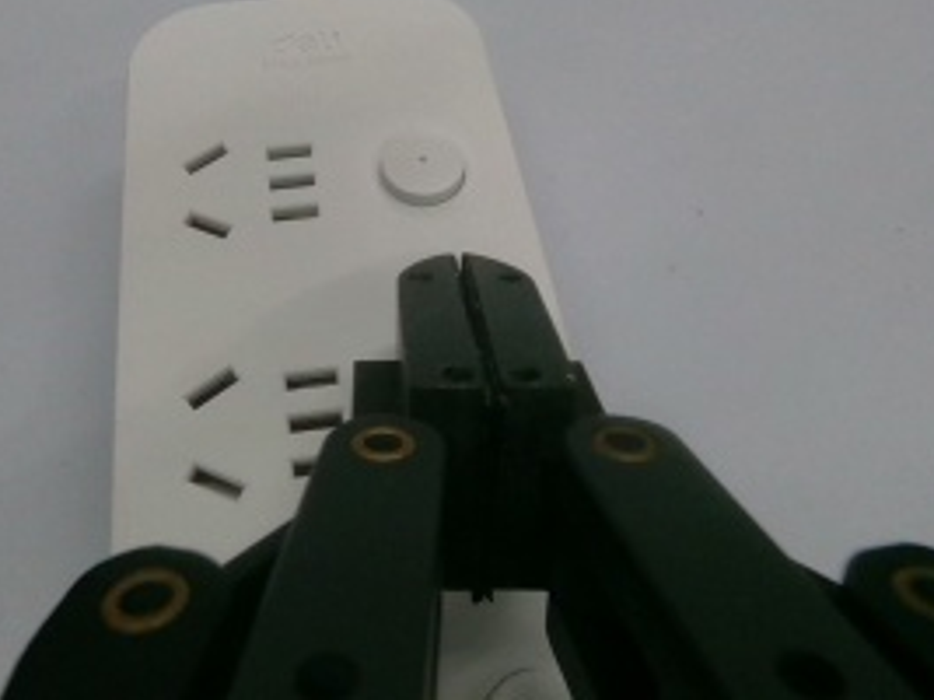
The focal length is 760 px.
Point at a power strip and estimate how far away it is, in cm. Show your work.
Pixel: (316, 264)
Opposite edges: (125, 208), (534, 223)
Apparent size = √((534 - 125)² + (223 - 208)²) = 409 px
Real size ≈ 6.7 cm
Depth = focal length · real size / apparent size = 760 · 6.7 / 409 = 12.4 cm
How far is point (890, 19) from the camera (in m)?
0.19
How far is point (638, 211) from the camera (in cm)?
16.2
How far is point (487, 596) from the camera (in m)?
0.08
